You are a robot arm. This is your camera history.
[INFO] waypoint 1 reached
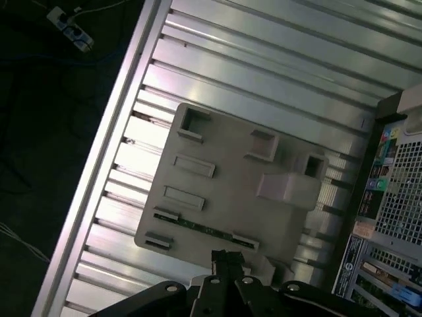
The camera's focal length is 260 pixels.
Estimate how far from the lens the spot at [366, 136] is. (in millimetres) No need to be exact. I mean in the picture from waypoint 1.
The spot at [366, 136] lies at roughly 375 millimetres from the camera.
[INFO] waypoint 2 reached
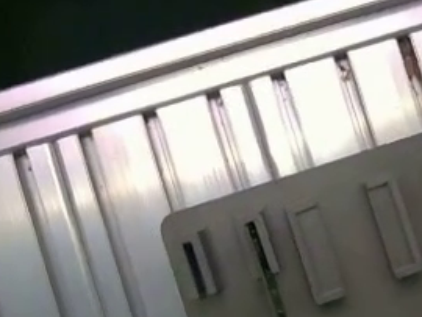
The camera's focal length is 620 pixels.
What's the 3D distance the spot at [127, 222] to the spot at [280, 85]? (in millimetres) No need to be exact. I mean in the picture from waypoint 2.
The distance separating the spot at [127, 222] and the spot at [280, 85] is roughly 122 millimetres.
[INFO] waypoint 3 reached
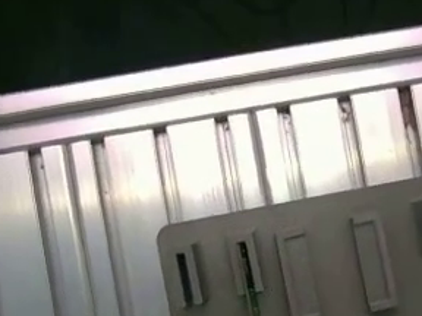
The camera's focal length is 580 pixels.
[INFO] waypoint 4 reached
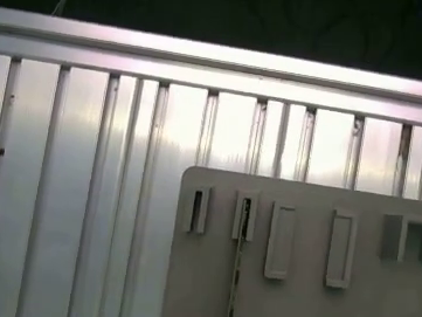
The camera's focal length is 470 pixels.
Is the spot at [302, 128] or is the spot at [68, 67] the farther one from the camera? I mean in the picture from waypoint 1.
Seen from the camera, of the spot at [302, 128] and the spot at [68, 67] the further one is the spot at [68, 67].
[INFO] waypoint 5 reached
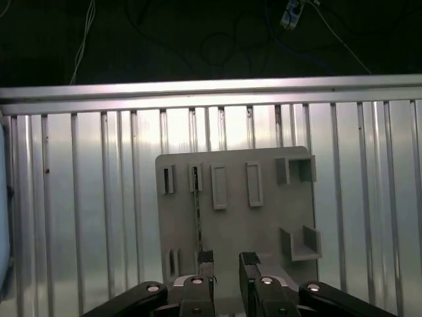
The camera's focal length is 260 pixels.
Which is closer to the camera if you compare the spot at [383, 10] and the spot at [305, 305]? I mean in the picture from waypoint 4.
Depth-wise, of the spot at [383, 10] and the spot at [305, 305], the nearer is the spot at [305, 305].
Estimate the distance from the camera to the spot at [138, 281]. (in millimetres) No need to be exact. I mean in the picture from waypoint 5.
The spot at [138, 281] lies at roughly 347 millimetres from the camera.
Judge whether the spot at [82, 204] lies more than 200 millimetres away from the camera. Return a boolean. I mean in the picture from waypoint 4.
true
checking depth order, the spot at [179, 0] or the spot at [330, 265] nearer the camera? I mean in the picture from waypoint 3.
Checking the spot at [179, 0] against the spot at [330, 265], the one with less depth is the spot at [330, 265].
